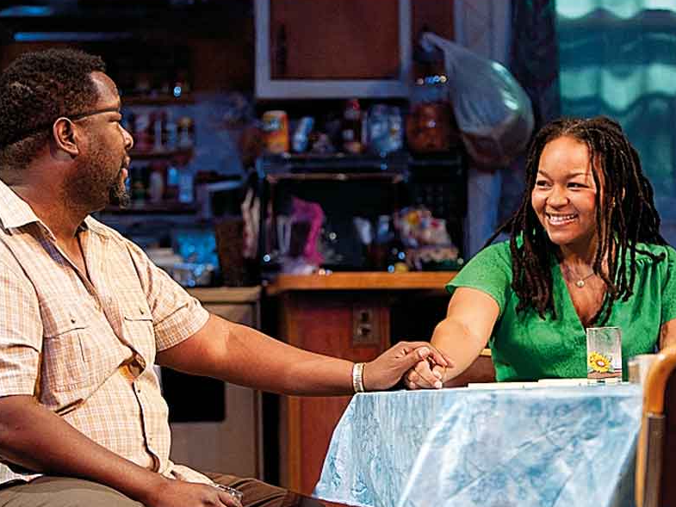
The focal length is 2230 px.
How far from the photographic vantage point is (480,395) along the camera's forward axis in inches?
112

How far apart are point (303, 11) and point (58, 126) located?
5788 millimetres

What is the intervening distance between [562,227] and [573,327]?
0.72ft

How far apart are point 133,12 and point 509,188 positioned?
75.8 inches

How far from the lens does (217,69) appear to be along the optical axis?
407 inches

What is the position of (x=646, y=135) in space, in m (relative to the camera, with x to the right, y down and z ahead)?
(1.37, -0.52, 9.89)

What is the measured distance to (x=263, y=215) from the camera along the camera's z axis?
9684 mm

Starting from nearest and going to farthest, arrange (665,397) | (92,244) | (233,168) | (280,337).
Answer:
1. (665,397)
2. (92,244)
3. (280,337)
4. (233,168)

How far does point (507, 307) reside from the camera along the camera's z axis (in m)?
4.83

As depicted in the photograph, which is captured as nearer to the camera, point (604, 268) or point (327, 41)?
point (604, 268)

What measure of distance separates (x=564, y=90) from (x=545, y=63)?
0.15 metres

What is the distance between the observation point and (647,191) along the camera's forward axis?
4.95 m

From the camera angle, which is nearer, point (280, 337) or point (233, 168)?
point (280, 337)

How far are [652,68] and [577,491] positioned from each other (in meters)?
7.37

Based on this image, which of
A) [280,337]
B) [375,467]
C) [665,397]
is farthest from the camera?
[280,337]

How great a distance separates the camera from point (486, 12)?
398 inches

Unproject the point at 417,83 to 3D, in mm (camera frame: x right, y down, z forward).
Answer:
(346, -741, 9739)

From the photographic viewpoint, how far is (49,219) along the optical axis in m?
4.03

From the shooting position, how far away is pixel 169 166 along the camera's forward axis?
1019cm

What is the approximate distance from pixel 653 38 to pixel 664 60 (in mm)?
114

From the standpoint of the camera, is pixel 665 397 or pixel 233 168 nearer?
pixel 665 397

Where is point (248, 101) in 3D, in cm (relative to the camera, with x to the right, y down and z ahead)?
(-41, -70, 1027)

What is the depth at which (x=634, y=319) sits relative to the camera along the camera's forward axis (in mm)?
4725
